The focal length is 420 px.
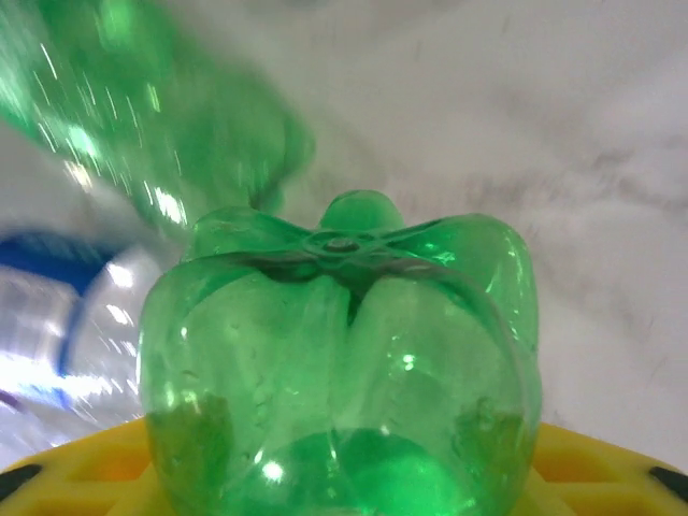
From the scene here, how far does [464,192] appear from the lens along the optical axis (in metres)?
0.177

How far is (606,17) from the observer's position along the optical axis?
6.73 inches

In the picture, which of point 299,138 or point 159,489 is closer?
point 159,489

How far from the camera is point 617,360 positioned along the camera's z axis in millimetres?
187

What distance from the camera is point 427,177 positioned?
17.5 cm

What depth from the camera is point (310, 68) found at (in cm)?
16.9

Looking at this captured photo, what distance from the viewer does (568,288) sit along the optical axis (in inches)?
7.18

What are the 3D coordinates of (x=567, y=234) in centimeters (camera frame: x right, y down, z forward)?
(9.6, -1.1, 18.0)

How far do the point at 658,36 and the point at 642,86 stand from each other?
20 mm

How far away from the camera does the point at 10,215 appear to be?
171mm

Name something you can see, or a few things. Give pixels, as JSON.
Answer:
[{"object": "green bottle", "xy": [344, 366]}]

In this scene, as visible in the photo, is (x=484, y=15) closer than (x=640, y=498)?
No

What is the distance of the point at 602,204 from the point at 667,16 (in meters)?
0.079

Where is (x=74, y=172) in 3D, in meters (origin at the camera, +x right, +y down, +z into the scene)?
(-0.108, -0.036, 0.169)

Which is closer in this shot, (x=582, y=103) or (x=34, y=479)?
(x=34, y=479)

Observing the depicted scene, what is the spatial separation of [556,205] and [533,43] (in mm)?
67

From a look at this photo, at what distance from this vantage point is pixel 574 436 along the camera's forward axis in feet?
0.241

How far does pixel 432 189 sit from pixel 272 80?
79mm
